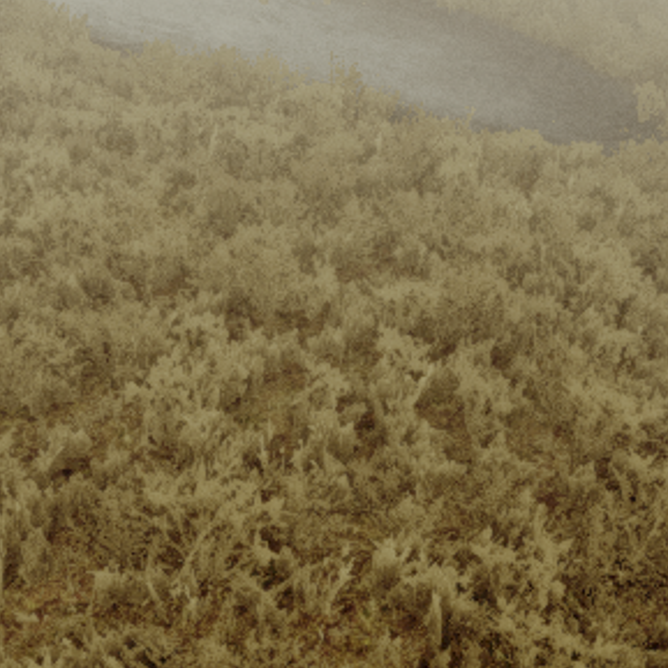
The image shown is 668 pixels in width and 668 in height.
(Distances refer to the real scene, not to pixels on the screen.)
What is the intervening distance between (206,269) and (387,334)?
1497 millimetres

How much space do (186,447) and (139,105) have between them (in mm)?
3703

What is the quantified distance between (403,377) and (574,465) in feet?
4.34

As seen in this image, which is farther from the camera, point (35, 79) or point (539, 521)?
point (35, 79)

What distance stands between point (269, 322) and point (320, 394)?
1.00m

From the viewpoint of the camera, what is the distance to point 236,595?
4159mm

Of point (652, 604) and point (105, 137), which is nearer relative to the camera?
point (652, 604)

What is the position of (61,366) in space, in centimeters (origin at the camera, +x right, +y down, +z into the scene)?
(-160, 15, 478)

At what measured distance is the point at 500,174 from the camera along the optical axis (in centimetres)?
753

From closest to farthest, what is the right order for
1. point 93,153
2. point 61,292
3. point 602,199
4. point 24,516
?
1. point 24,516
2. point 61,292
3. point 93,153
4. point 602,199

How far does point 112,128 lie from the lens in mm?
7262

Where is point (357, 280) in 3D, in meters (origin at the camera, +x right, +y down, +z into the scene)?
(0.22, -0.48, 6.29)

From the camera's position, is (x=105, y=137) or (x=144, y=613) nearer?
(x=144, y=613)

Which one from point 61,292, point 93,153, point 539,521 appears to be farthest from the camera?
point 93,153

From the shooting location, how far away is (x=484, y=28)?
12.2 m

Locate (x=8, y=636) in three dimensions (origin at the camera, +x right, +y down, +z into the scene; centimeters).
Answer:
(-150, 138, 399)

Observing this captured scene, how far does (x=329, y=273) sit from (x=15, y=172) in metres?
2.72

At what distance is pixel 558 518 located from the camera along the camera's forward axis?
4806mm

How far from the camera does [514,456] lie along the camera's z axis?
191 inches

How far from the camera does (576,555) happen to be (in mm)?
4375

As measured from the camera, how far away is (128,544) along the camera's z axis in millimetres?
4151

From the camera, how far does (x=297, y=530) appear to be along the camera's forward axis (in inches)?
170

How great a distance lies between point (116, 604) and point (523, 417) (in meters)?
2.83
